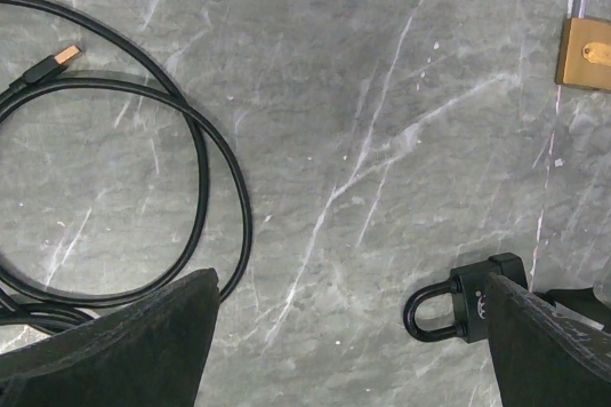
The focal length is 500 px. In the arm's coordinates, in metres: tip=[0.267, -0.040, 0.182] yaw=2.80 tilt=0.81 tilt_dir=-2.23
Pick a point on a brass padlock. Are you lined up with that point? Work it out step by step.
Brass padlock: pixel (595, 53)
Going straight down, the gripper lands at: (275, 219)
Offset right in the picture ≈ 0.220 m
Offset up in the picture ≈ 0.113 m
Picture right, in the arm's axes = (cos(yaw), sin(yaw)) = (cos(2.80), sin(2.80)) = (-0.942, 0.335)
Picture up, in the arm's axes = (-sin(yaw), cos(yaw)) = (-0.335, -0.942)
Move = offset right * picture right + offset up * picture up = 0.220 * (-0.942, 0.335) + 0.113 * (-0.335, -0.942) = (-0.245, -0.033) m
New position = tip + move = (0.267, -0.040) + (-0.245, -0.033) = (0.022, -0.073) m
Length of the move = sqrt((-0.245)^2 + (-0.033)^2) = 0.247 m
Lined up (within 0.02 m)? 0.247 >= 0.02, so no
